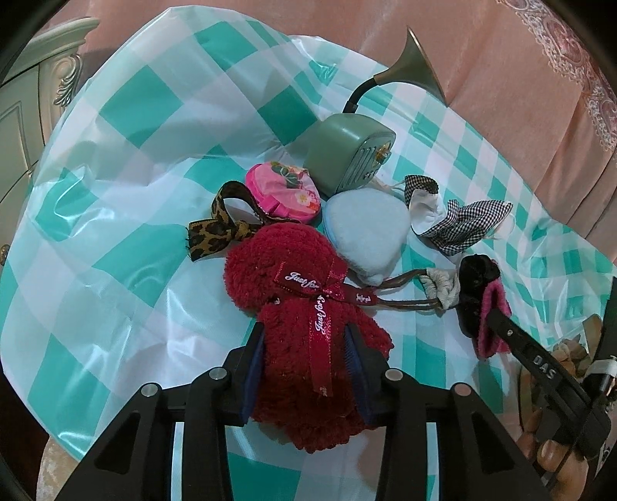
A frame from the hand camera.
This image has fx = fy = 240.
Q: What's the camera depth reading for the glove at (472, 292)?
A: 7.5 inches.
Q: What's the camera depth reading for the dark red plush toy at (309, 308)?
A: 4.5 inches.
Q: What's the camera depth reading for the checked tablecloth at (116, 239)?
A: 4.9 inches.
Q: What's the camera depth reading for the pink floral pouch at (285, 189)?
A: 7.8 inches.
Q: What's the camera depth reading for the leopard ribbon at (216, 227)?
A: 5.5 inches.
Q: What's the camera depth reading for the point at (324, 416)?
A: 3.5 inches.
